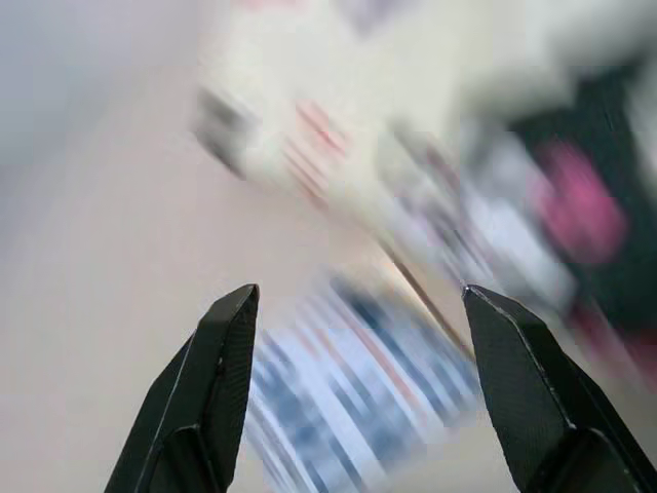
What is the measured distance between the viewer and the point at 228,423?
0.256 ft

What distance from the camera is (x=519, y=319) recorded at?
86 mm

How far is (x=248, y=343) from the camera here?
0.324ft

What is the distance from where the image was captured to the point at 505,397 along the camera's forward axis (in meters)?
0.086

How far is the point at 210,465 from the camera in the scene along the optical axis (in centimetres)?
7.0

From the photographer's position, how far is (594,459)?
6.4 centimetres

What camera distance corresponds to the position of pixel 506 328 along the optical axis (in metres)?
0.087

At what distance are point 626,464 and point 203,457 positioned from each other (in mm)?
65

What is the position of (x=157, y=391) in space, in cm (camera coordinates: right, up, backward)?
(-2.9, -2.6, -7.1)

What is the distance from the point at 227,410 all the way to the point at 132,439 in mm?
18

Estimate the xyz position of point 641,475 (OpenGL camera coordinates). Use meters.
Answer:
(0.046, -0.035, -0.061)

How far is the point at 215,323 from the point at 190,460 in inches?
1.02

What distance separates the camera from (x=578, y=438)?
0.215ft

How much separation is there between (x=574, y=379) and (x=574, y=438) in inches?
0.41

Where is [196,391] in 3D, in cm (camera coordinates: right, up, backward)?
(-2.2, -2.6, -7.0)

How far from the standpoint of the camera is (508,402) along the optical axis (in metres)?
0.085

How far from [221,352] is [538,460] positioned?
6.0 centimetres
